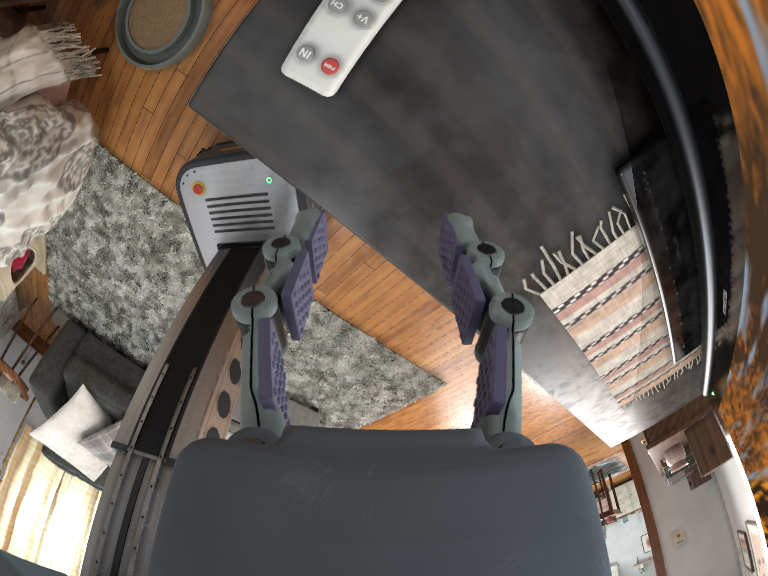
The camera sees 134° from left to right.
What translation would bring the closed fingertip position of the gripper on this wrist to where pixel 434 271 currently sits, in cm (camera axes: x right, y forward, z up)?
(5.6, 21.8, 0.2)

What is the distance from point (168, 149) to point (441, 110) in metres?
1.176

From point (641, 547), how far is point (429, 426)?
6164 mm

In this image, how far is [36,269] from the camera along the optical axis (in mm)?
1317

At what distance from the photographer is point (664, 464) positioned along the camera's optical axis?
3.797 feet

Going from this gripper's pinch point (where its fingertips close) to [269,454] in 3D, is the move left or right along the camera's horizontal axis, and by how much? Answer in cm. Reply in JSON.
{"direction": "left", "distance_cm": 1.9}

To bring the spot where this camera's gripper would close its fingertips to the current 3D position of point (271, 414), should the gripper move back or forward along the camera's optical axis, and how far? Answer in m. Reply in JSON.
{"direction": "back", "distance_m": 0.066}

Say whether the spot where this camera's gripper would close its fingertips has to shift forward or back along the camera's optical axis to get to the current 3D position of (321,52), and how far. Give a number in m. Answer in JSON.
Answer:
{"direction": "forward", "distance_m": 0.061}

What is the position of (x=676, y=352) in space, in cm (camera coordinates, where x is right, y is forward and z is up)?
(55.8, 44.2, -12.3)

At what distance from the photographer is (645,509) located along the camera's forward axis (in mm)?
1758

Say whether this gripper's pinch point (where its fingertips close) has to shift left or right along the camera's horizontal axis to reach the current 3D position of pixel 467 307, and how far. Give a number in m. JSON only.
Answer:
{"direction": "right", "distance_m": 0.028}

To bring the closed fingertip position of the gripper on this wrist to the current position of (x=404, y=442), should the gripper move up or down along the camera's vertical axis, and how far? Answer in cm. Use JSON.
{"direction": "down", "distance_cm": 4.3}

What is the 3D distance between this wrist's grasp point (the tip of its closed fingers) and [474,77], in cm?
19.6

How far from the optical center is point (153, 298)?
56.07 inches

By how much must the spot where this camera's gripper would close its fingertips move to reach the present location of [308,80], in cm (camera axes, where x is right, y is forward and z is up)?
(-5.8, 7.5, 14.4)

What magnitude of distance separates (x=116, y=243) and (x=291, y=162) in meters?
1.514

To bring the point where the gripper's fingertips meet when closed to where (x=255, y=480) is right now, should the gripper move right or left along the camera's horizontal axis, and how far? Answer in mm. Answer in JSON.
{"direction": "left", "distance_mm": 20}

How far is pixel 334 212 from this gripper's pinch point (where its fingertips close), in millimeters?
188

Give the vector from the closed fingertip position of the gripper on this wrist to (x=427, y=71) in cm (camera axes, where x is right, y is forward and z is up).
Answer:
(3.6, 8.6, 16.0)

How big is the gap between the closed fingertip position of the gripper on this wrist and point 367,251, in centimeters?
114.0
